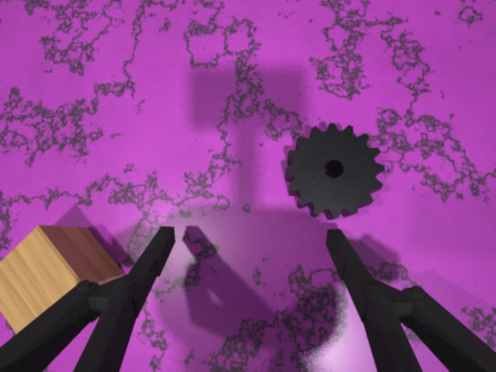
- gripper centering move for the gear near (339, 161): Right by 4.6 cm / up by 4.0 cm.
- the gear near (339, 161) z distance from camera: 15.2 cm.
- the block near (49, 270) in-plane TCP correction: Left by 9.7 cm / down by 0.7 cm.
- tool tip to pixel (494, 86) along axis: 4.3 cm.
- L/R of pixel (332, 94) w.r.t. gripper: Right.
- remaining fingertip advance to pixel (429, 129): 3.3 cm.
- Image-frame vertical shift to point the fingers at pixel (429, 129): Up.
